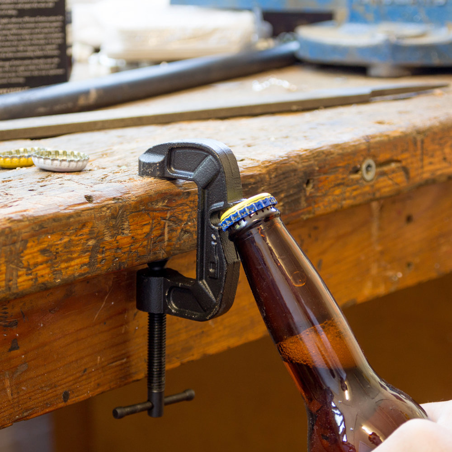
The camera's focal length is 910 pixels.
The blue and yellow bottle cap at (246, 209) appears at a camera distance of 45.9 centimeters.
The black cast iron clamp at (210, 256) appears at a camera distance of 51.0 centimeters.
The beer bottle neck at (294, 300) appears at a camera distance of 46.9 centimeters.
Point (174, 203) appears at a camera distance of 54.4 centimeters.
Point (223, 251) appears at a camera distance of 49.6 centimeters.
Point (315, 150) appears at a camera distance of 64.1 centimeters.
